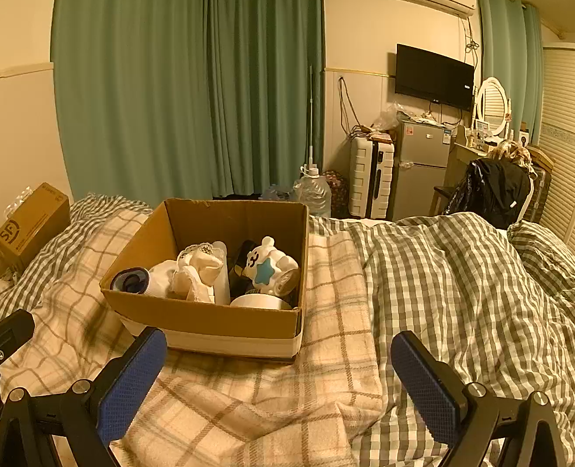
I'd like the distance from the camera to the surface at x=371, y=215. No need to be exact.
Depth: 1.9m.
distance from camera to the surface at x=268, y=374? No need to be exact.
Roughly 0.3m from the viewpoint.
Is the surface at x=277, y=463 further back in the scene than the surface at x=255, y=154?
no
